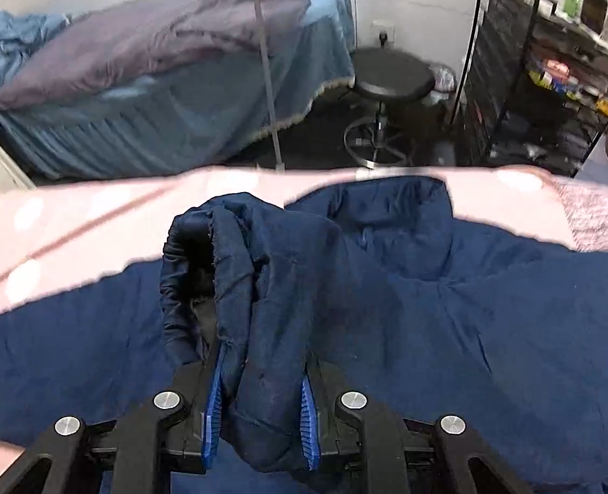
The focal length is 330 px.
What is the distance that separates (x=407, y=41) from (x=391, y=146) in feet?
1.499

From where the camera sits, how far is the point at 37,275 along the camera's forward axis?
14.51 inches

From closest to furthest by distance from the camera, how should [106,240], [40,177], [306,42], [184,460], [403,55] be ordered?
[184,460]
[106,240]
[306,42]
[403,55]
[40,177]

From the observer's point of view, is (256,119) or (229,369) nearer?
(229,369)

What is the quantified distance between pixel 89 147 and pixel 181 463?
54.78 inches

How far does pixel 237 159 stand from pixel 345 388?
1.089 m

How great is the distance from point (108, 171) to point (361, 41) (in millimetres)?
1199

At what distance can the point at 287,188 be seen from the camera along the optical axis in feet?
1.378

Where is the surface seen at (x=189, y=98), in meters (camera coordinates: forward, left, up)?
(0.792, 0.298, 0.407)

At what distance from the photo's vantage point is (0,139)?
1035mm

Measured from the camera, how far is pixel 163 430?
0.063 meters

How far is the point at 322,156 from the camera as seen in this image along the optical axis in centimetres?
123.2

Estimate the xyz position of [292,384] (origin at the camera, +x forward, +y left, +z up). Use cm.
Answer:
(8.9, 0.2, -3.9)

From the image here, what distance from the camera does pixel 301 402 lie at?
89mm

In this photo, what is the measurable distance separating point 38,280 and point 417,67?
113.0 centimetres

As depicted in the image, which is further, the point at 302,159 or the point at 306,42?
the point at 302,159

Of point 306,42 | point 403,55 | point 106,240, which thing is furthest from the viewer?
point 403,55

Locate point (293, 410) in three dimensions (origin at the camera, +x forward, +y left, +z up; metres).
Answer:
(0.087, 0.002, -0.047)

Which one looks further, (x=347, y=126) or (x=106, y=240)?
(x=347, y=126)

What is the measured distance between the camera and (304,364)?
95mm

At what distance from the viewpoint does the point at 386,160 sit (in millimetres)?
1187

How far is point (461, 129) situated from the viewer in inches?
44.32

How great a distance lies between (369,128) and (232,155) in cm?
58.6
